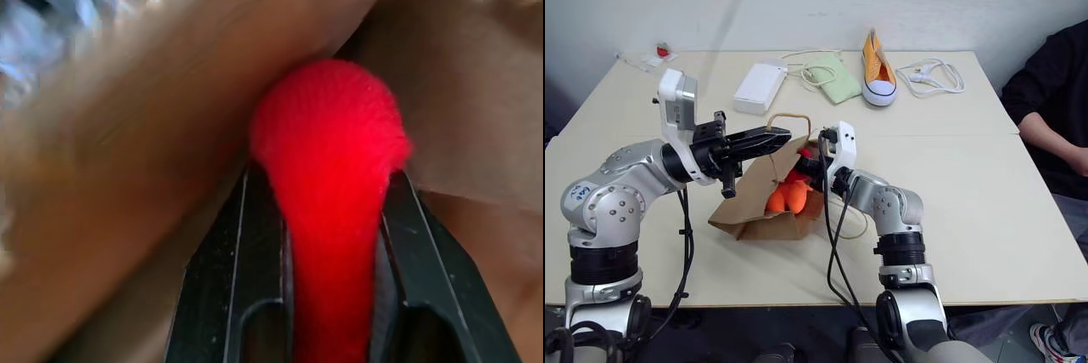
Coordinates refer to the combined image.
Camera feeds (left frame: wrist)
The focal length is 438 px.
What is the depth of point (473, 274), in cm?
6.3
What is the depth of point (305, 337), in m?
0.068
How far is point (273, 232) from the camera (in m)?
0.064
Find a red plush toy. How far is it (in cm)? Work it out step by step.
Location: (332, 149)
Opposite edges: (316, 61), (365, 354)
Apparent size = sqrt((365 - 316)**2 + (354 - 61)**2) = 297 px
Real size ~ 4.9 cm
Distance from the camera = focal length * real size / apparent size = 438 * 4.9 / 297 = 7.2 cm
